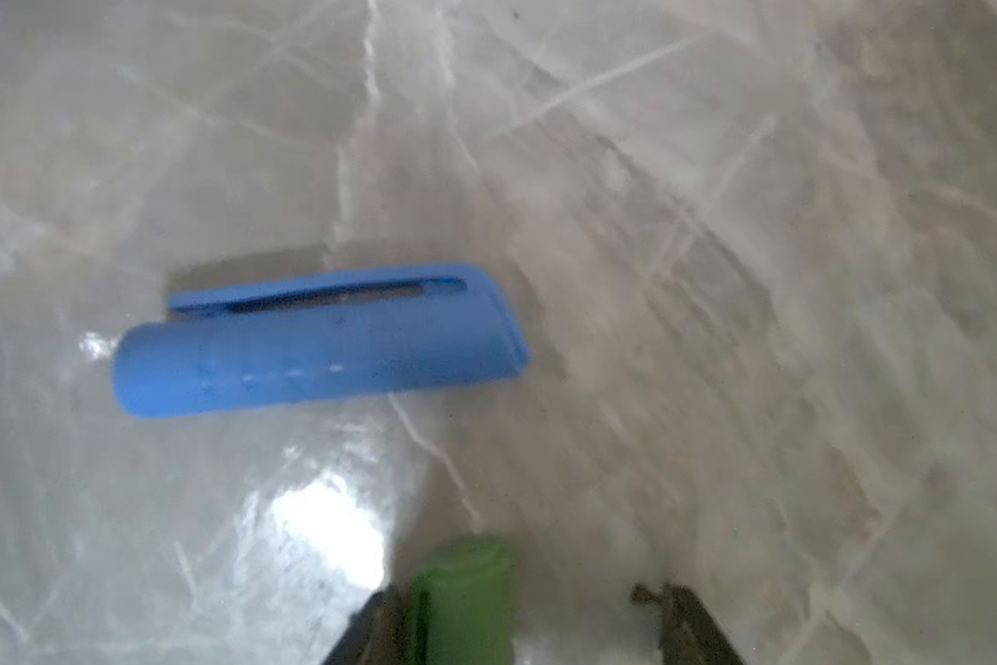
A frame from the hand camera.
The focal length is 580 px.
### If objects in the photo were listed from top to bottom, which of the blue cap near (319, 338) or the green cap near (462, 638) would come earlier?
the blue cap

### With y measured upward from the image's bottom edge, which of the blue cap near (319, 338) or the green cap near (462, 638) comes first when sorting by y descending?
the blue cap

